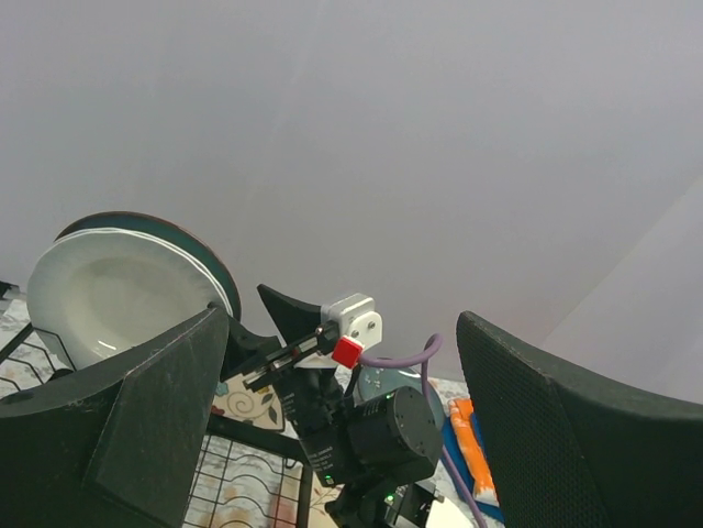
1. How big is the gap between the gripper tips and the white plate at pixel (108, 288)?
39.8 cm
